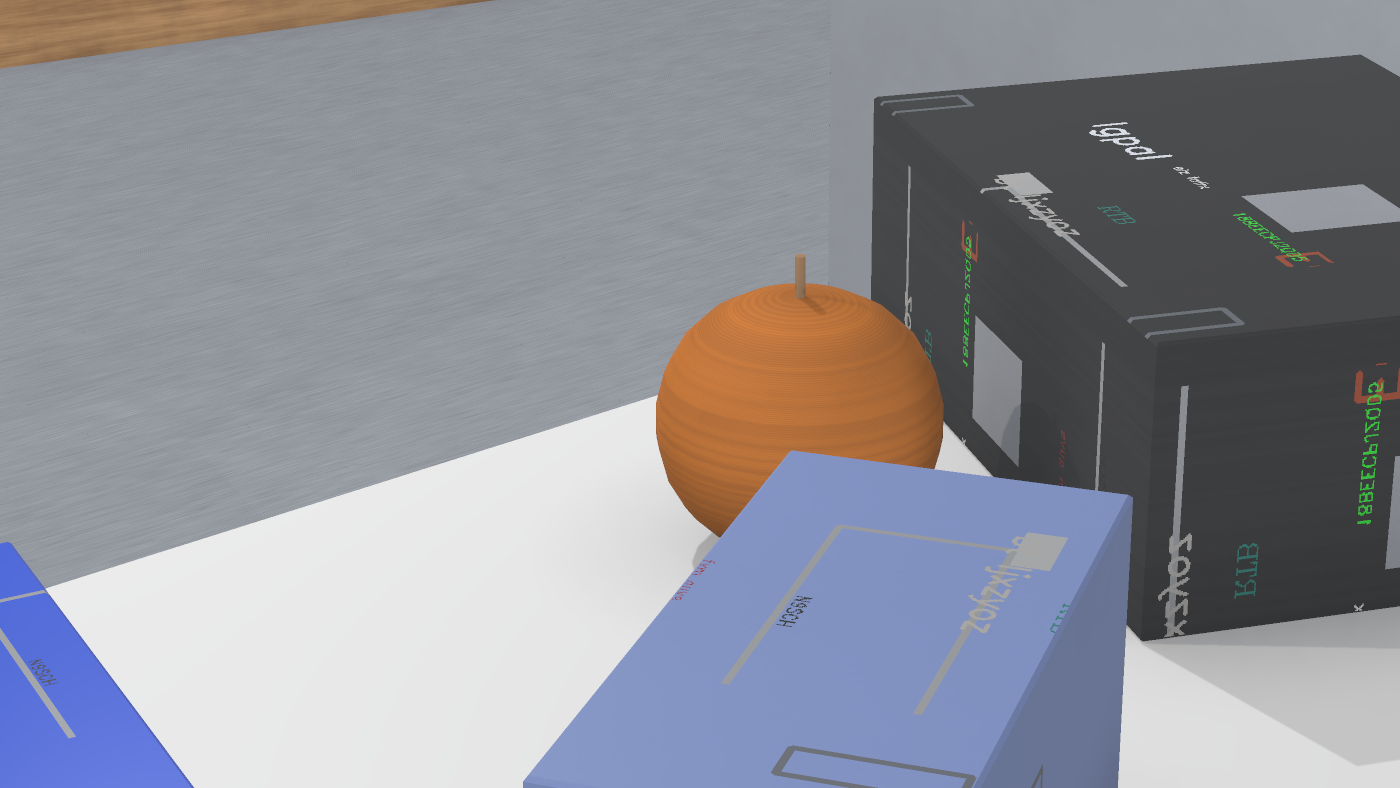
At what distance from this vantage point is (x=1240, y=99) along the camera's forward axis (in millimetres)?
811

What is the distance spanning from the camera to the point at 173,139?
3.760 metres

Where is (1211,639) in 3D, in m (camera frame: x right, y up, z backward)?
(0.116, -0.055, -0.673)

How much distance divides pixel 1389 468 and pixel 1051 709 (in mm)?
190

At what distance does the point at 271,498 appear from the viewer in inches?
107.89

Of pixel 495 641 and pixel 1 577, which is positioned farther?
pixel 495 641

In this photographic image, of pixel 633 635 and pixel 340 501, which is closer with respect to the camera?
pixel 633 635

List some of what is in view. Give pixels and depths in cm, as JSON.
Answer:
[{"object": "box", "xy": [1170, 316], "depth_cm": 65.8}]

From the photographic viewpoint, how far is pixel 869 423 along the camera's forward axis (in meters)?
0.680

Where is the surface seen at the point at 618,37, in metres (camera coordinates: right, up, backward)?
(-0.115, 0.501, -4.185)

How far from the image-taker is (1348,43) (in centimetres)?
147.2

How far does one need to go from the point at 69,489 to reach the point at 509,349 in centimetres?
52.0

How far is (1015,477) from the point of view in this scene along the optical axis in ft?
2.425

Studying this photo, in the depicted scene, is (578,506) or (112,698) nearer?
(112,698)

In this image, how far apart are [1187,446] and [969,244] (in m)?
0.117

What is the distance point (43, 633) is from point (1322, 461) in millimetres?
296

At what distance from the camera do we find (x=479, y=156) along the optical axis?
3686 millimetres

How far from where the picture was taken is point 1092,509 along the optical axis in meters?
0.557
